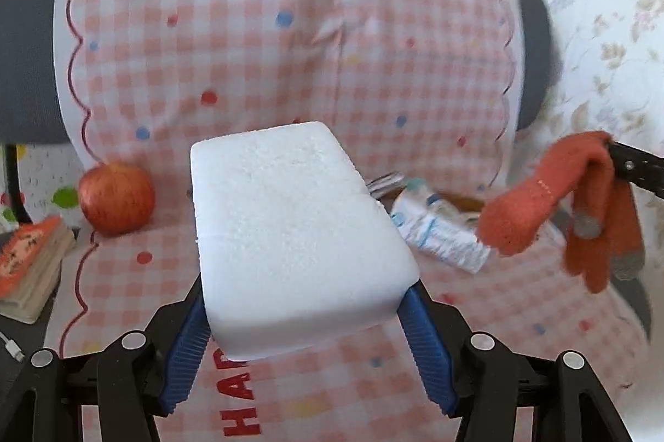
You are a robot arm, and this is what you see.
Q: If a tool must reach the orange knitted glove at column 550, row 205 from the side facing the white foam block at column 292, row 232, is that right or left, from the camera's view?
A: left
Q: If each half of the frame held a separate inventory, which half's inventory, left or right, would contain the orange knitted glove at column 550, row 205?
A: right
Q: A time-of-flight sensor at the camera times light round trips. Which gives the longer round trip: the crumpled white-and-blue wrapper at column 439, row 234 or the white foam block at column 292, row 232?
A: the crumpled white-and-blue wrapper
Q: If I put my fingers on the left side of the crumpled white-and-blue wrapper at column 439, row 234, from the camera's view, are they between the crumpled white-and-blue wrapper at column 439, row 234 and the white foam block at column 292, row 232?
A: yes
